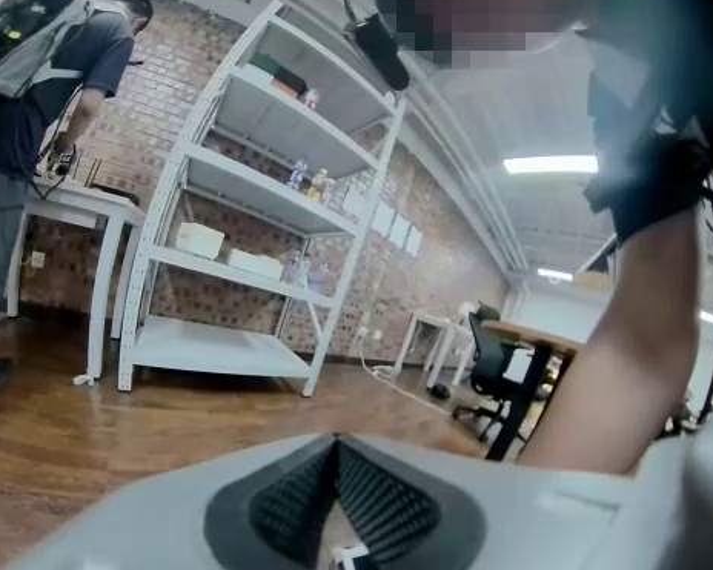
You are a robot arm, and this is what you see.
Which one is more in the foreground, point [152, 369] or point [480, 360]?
Point [152, 369].
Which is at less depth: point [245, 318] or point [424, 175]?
Point [245, 318].
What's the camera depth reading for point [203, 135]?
1.27 m.
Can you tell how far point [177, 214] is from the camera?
1.27 m.
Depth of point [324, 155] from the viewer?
1.51 m.
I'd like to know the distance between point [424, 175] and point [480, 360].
2.32 m.
